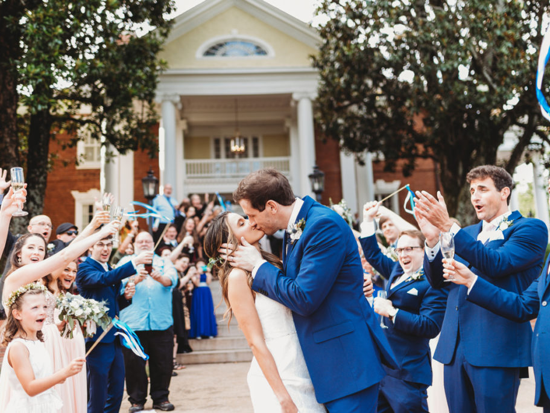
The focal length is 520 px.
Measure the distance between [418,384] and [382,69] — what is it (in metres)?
13.8

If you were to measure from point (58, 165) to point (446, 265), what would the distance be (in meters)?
23.1

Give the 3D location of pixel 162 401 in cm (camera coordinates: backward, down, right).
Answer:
(-711, 265, -153)

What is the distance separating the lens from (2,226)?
118 inches

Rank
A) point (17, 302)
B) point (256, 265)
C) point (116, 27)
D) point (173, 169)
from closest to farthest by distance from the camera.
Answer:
point (256, 265)
point (17, 302)
point (116, 27)
point (173, 169)

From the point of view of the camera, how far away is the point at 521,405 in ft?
22.3

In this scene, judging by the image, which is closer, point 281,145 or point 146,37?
point 146,37

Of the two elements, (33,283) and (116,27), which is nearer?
(33,283)

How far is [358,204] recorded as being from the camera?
23.1m

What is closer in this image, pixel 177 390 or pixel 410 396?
pixel 410 396

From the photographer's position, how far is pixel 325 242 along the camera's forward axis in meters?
2.79

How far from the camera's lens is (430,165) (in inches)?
980

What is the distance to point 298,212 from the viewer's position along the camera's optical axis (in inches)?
118

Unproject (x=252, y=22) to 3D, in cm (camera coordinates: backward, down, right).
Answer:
(-2230, -788, -97)

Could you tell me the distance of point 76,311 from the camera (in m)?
4.66

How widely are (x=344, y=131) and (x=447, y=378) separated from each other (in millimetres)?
15331

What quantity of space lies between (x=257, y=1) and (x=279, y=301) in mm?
21187

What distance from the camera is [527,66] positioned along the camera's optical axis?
1400cm

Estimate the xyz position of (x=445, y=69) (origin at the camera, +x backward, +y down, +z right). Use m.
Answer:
(-14.64, -3.83, 4.78)

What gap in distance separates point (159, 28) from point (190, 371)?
1147 cm

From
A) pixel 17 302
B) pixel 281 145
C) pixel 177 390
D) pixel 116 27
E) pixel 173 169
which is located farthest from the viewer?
pixel 281 145

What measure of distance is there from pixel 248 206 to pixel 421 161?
23.3 meters

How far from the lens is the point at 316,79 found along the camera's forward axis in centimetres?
2083
